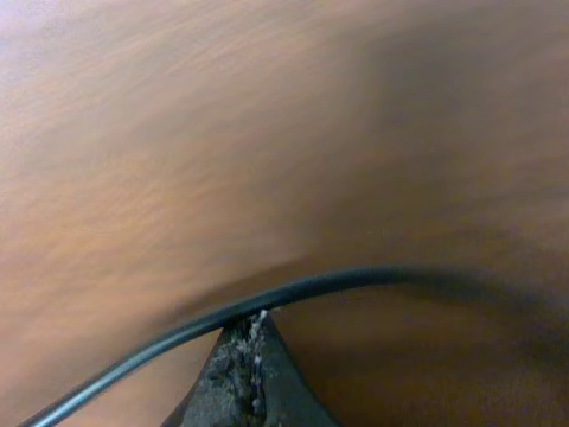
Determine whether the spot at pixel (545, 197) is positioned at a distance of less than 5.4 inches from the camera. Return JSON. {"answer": true}
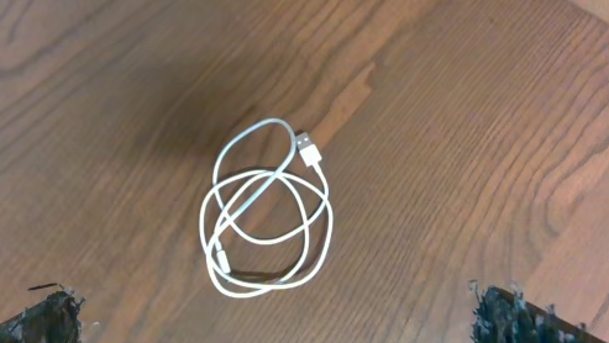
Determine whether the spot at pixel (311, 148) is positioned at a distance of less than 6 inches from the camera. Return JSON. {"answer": false}
